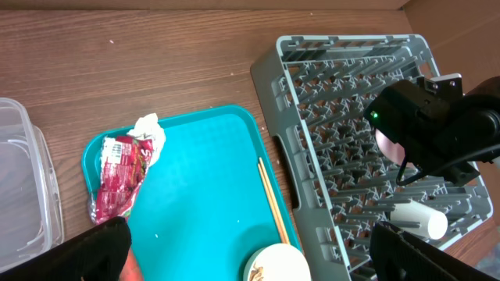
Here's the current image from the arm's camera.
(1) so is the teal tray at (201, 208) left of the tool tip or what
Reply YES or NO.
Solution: YES
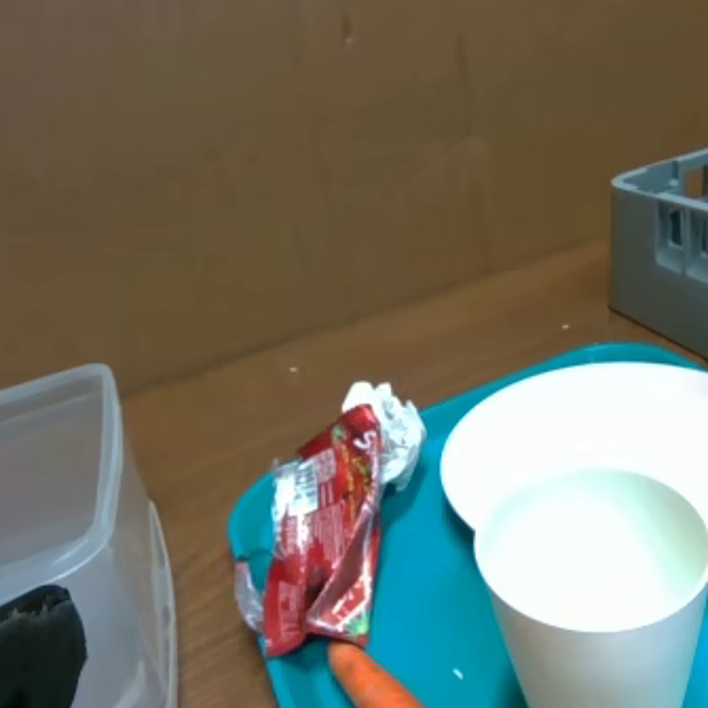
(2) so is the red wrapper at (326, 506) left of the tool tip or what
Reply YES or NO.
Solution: YES
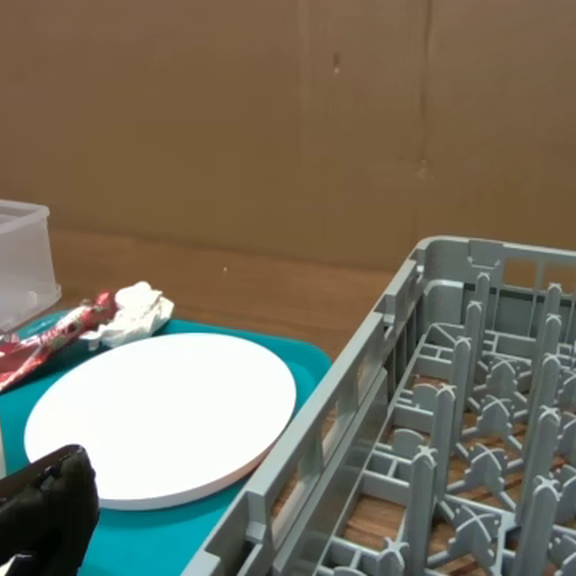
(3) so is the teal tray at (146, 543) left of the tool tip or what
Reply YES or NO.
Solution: YES
